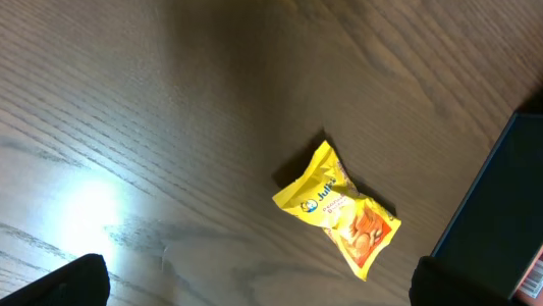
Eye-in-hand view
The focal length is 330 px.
**Question:** what's the real distance pixel column 457, row 255 to pixel column 432, row 284
[centimeters]
**Answer:** 29.3 cm.

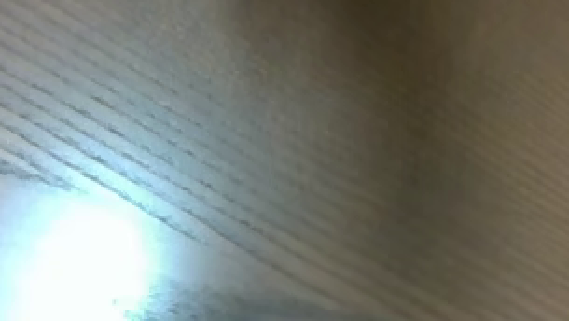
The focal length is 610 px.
**Question:** what's the real distance pixel column 394, row 307 to pixel column 243, row 155
[centimeters]
**Answer:** 10.1 cm.

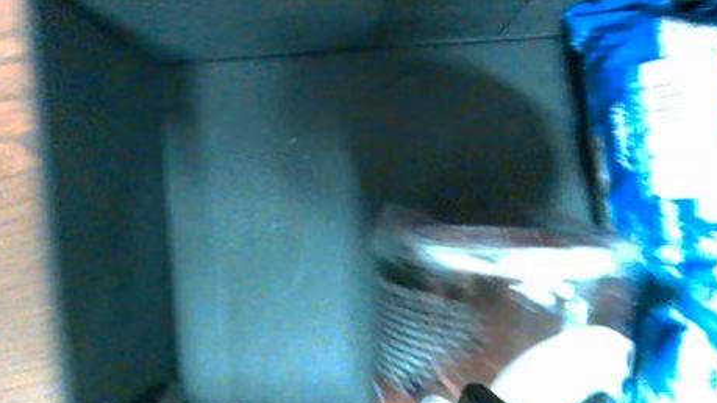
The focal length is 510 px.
**Question:** what's the real distance pixel column 267, row 219 to pixel column 269, row 267
[centimeters]
**Answer:** 1.8 cm.

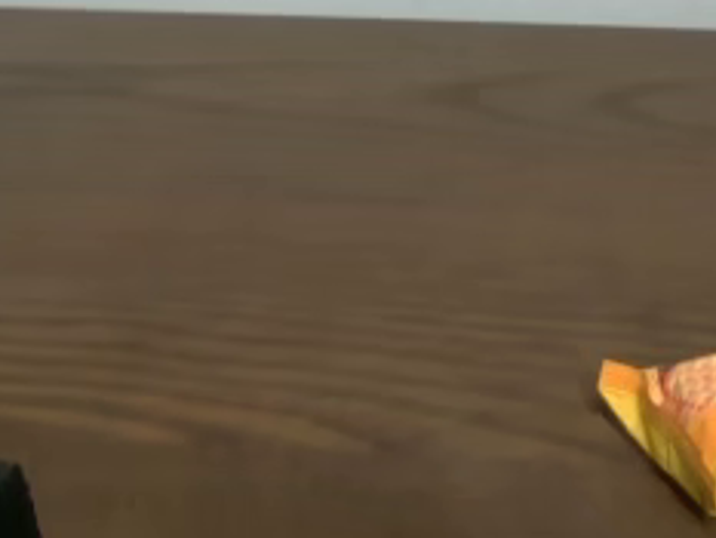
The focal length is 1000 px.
**Question:** what's the real distance pixel column 207, row 352 to pixel column 364, row 527
[centimeters]
**Answer:** 10.0 cm.

